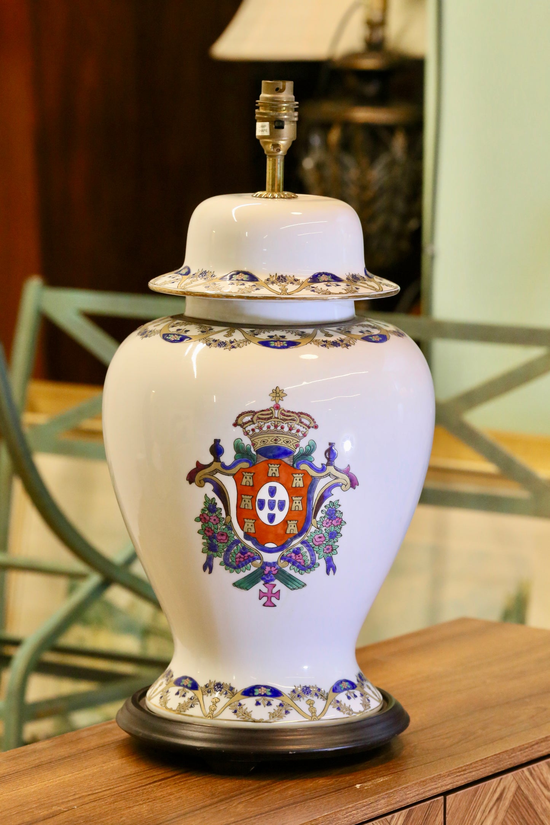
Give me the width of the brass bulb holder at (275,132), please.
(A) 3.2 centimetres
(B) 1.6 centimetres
A
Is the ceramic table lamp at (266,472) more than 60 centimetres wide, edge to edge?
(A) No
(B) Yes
A
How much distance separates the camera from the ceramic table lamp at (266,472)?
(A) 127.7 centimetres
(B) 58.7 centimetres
A
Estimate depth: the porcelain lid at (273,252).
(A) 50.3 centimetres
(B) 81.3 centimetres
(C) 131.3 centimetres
C
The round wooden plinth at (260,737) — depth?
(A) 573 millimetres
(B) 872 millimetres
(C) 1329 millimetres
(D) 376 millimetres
C
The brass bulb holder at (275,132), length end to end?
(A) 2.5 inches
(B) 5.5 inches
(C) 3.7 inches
C
